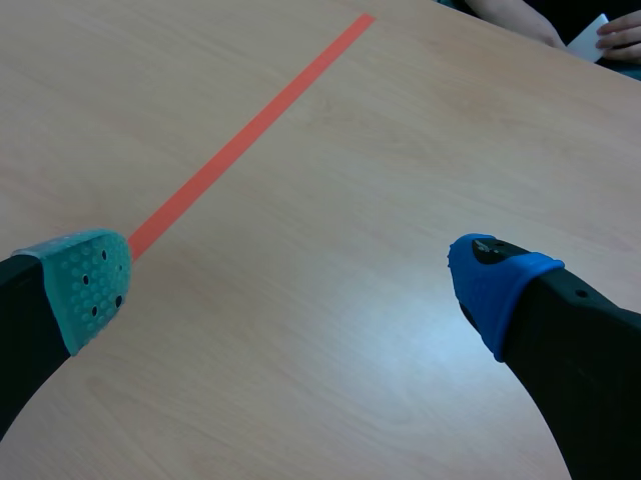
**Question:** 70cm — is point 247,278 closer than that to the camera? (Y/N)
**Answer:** Y

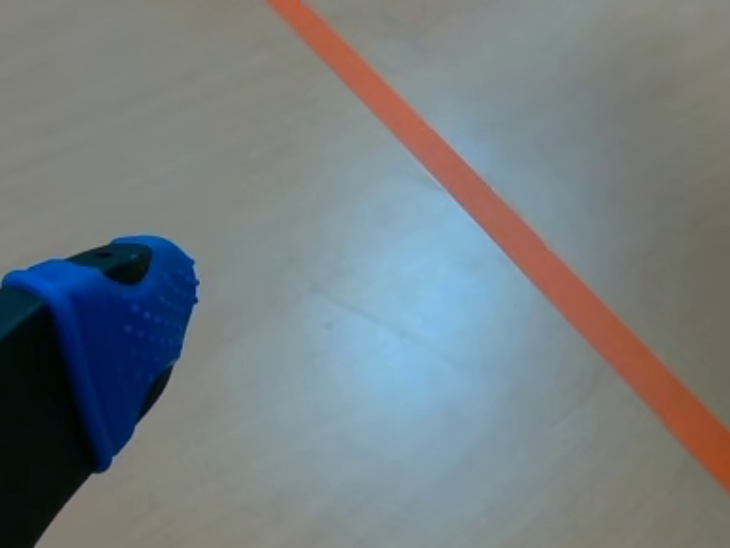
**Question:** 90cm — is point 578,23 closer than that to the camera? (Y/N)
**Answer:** Y

